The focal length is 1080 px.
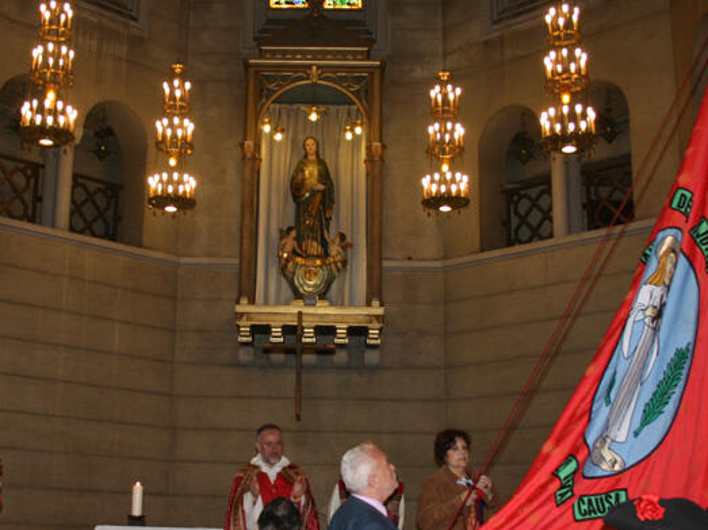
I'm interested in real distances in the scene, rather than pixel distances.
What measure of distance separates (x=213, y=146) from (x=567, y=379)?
5.19 m

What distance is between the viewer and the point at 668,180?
12107 millimetres

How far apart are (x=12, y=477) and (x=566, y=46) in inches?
281

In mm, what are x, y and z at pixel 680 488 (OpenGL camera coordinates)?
(1289, -888, -4350)

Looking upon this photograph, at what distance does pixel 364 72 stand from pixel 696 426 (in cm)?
922

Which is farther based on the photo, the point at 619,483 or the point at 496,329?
the point at 496,329

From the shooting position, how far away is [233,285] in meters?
13.2

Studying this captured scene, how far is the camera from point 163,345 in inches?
511

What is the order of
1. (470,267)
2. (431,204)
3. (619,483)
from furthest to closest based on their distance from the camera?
(470,267)
(431,204)
(619,483)

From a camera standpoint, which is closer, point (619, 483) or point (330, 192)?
point (619, 483)

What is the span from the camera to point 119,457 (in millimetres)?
12250

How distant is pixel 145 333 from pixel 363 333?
2.61 m

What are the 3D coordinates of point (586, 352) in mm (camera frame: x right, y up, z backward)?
(2539, -957, -11984)

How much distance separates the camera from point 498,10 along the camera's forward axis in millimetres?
13757

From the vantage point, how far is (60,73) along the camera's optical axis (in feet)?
33.2

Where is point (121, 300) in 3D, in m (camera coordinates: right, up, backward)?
(-2.76, -0.42, -12.70)

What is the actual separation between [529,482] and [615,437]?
0.39 meters

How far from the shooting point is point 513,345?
41.3 ft

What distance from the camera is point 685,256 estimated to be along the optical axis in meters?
4.74

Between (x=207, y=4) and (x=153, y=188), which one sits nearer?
(x=153, y=188)

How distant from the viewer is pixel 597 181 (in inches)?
525

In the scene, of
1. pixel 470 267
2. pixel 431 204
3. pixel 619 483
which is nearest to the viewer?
pixel 619 483

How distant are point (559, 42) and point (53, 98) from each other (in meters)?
4.64
